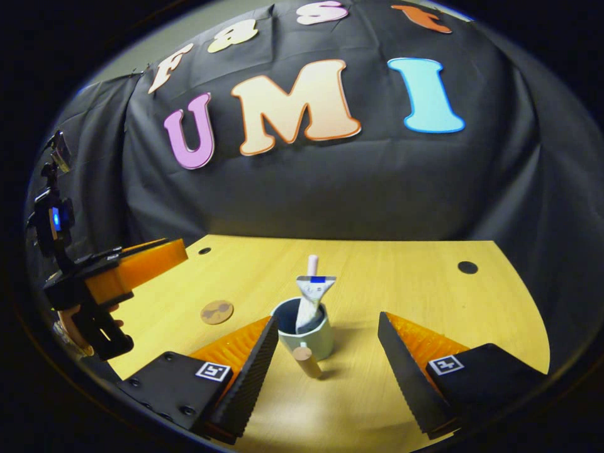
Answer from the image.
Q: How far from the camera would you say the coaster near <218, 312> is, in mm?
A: The camera is 385 millimeters from the coaster near <218, 312>.
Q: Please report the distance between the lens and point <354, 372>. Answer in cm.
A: Estimated at 20.3 centimeters.
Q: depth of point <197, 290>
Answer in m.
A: Looks like 0.473 meters.
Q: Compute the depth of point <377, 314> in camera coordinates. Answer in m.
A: I'd estimate 0.302 meters.
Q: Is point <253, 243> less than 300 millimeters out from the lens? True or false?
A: false
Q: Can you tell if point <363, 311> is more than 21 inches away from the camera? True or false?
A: false
